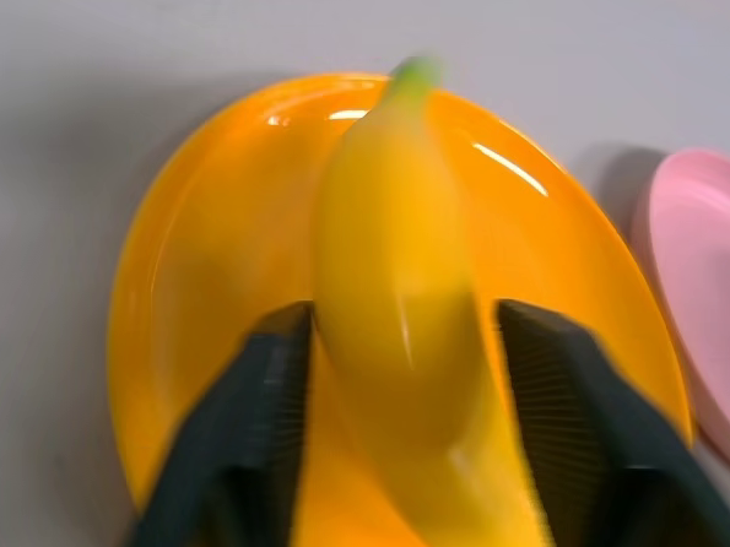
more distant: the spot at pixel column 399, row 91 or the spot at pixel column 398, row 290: the spot at pixel column 399, row 91
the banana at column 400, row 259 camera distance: 9.5cm
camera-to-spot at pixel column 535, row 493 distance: 8.7cm
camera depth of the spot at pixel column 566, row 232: 21.5cm
